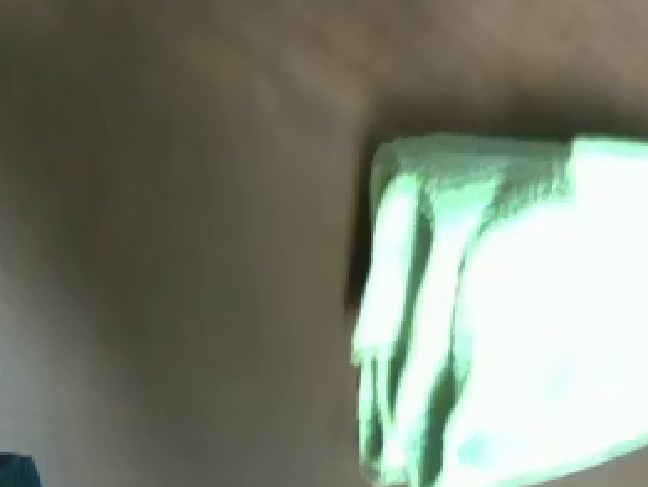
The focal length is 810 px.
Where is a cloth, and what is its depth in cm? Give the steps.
Pixel: (532, 300)
Opposite edges: (528, 482), (534, 143)
Size in the image = √((534 - 528)² + (482 - 143)²) = 339 px
Actual size ≈ 11.2 cm
Depth = focal length × actual size / size in the image = 810 × 11.2 / 339 = 26.8 cm
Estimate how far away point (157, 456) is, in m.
0.239
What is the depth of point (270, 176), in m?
0.254
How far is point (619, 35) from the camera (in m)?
0.334
